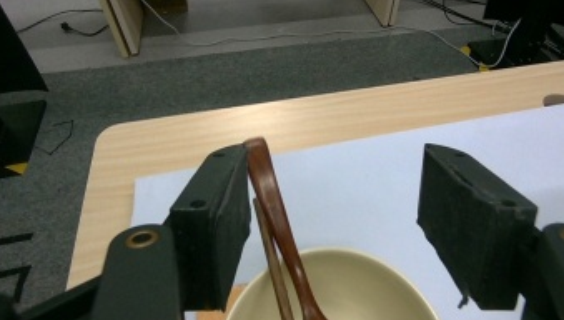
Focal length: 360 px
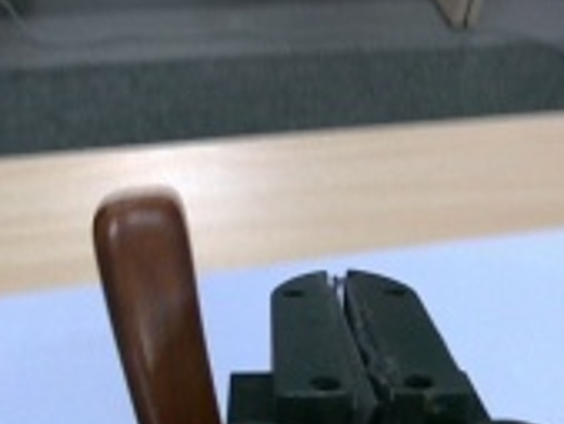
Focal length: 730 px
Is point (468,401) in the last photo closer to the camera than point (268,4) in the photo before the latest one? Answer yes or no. yes
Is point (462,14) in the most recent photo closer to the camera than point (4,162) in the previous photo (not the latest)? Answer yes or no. no
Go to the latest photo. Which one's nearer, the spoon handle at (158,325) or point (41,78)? the spoon handle at (158,325)
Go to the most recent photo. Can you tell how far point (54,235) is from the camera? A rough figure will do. about 30 cm
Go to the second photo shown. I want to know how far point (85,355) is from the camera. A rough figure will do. about 23 cm
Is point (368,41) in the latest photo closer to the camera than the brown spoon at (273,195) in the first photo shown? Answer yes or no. no
